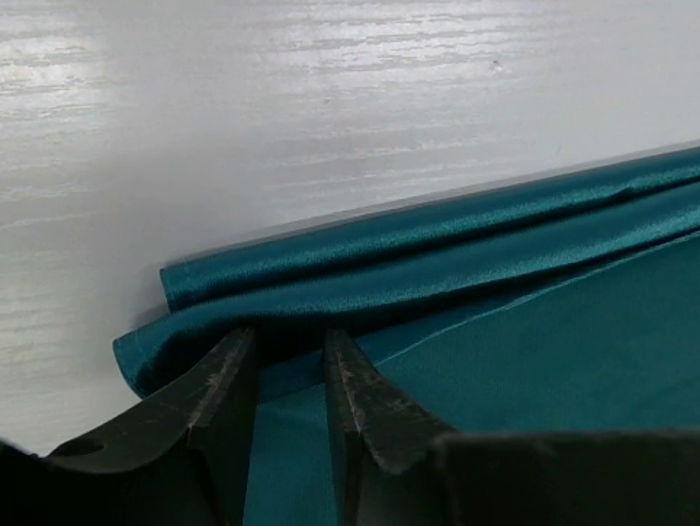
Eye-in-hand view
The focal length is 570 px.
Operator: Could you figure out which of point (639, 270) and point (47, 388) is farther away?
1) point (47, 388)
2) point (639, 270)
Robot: 2) point (639, 270)
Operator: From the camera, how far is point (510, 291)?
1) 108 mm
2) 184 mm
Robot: 2) 184 mm
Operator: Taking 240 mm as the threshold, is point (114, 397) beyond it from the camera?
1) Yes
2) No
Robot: 2) No
